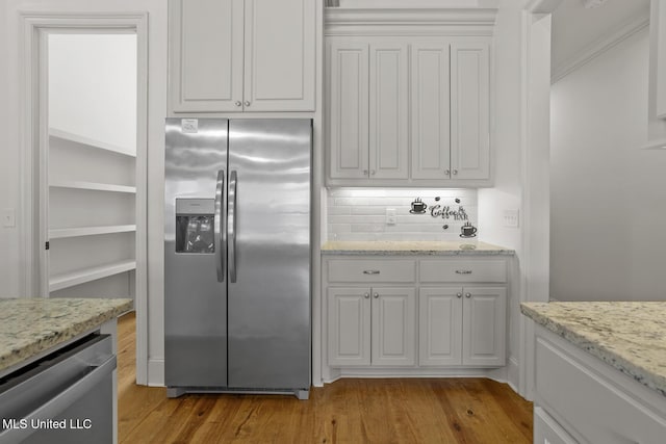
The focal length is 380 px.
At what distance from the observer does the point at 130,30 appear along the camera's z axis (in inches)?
107

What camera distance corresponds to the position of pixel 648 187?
10.6ft

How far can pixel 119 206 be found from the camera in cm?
446

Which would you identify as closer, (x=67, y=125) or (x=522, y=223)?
(x=522, y=223)

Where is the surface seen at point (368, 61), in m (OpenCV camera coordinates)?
(0.28, -1.23, 2.95)

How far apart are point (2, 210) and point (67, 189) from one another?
1.06 metres

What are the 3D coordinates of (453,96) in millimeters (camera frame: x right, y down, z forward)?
(921, -965, 2938)

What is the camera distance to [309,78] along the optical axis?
2580mm

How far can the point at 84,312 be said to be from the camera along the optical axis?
1050 millimetres

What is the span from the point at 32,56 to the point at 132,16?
76 cm

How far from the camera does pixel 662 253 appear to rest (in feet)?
10.3

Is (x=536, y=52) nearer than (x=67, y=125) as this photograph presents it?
Yes

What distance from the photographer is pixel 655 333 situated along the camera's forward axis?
0.84 meters

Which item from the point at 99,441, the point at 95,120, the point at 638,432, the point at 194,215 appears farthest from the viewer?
the point at 95,120

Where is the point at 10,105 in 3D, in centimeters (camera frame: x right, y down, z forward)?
(-224, -81, 267)

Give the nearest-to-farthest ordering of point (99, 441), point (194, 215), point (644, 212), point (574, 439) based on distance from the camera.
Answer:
1. point (574, 439)
2. point (99, 441)
3. point (194, 215)
4. point (644, 212)

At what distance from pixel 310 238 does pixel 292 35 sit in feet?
4.48

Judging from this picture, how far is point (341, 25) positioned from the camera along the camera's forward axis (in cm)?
293

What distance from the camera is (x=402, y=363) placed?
2.63 m

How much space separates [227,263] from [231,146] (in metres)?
0.74

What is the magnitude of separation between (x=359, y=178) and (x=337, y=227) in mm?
542

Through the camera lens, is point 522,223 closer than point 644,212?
Yes

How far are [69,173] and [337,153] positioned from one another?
270cm
